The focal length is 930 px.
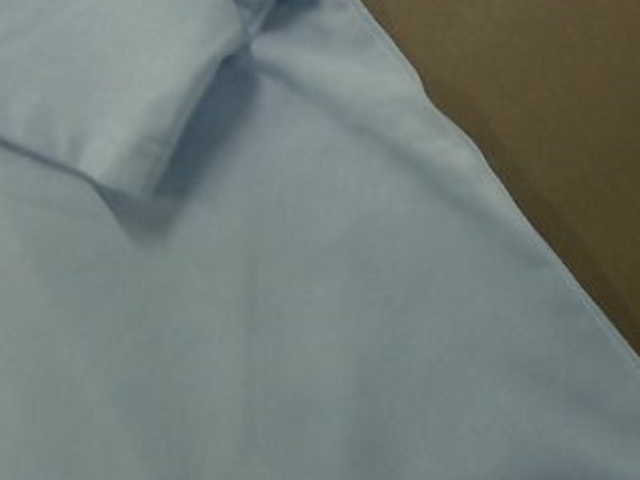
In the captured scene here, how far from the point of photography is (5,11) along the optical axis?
0.347m

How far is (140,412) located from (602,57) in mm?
186

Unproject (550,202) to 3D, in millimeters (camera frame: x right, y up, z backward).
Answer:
(71, 12, -285)

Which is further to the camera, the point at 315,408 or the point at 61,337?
the point at 61,337

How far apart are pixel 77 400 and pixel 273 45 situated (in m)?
0.134

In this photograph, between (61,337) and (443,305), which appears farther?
(61,337)

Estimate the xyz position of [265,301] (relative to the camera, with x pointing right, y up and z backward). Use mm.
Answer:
(-17, -20, -302)

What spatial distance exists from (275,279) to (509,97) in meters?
0.095

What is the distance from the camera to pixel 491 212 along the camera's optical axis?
28.8 centimetres

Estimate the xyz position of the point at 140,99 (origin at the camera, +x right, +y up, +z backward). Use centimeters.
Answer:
(-6.2, 4.8, -32.1)

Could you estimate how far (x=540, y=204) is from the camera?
0.937ft

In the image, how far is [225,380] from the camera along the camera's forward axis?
0.986ft

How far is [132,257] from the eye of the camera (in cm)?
31.7

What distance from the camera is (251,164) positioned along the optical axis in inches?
12.31

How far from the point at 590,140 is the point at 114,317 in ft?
0.541

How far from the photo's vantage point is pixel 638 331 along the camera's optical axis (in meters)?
0.272

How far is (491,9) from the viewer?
303mm

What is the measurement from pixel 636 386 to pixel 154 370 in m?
0.150

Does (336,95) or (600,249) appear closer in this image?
(600,249)

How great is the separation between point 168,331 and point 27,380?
0.171 feet

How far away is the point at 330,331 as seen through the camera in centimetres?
29.5
